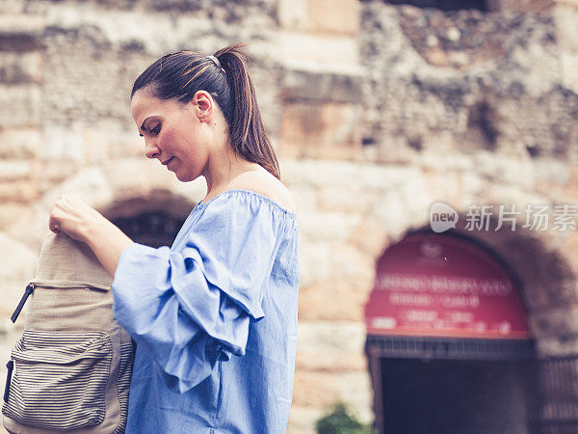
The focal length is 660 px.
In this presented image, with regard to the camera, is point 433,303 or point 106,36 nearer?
point 106,36

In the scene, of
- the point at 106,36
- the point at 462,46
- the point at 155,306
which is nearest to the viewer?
the point at 155,306

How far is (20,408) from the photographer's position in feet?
4.09

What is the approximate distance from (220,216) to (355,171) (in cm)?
448

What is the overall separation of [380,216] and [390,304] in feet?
3.19

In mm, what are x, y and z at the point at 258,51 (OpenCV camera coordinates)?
(-258, -1401, 5580)

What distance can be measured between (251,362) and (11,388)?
486 millimetres

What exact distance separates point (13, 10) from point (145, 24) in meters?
1.04

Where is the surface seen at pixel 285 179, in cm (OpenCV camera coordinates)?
(-3, -31, 550)

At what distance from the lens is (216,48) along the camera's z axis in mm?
5481

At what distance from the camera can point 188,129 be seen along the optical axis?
1441mm

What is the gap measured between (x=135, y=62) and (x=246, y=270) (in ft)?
14.6

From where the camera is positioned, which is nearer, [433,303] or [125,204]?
[125,204]

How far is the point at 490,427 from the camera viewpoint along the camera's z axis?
7081mm

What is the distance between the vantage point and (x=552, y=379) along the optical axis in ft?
20.4

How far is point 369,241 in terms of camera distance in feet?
18.1

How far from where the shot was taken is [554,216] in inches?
240

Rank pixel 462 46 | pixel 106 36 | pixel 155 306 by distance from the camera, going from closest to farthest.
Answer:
pixel 155 306
pixel 106 36
pixel 462 46

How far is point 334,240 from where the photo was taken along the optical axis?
17.9ft

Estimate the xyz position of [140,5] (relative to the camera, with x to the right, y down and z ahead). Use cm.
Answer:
(-125, -178, 548)

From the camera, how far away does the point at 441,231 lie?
6.23 m

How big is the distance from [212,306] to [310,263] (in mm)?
4145
